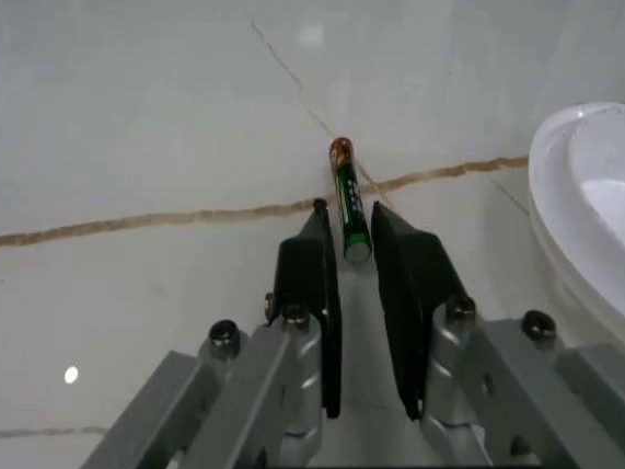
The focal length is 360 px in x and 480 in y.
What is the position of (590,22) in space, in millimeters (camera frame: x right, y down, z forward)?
(156, -89, 195)

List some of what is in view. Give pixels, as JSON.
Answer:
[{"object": "battery", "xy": [347, 196]}]

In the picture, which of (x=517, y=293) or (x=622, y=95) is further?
(x=622, y=95)

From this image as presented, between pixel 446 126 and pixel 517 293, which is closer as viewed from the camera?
pixel 517 293

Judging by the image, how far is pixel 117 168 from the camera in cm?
14.4

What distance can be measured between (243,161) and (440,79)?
0.327 feet

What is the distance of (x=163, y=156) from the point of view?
0.147 meters

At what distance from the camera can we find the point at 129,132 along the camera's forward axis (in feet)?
0.507

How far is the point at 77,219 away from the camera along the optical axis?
0.130 meters

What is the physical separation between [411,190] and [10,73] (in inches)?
8.04

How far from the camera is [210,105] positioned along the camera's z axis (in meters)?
0.163

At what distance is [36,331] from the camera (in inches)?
4.26

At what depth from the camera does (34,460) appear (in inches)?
3.56

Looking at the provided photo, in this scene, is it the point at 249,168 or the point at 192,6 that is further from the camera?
the point at 192,6

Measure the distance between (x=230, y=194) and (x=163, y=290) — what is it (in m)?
0.037

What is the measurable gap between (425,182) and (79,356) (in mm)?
124

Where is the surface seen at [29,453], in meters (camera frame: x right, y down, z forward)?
(-0.073, 0.042, 0.091)

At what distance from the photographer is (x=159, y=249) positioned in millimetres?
123
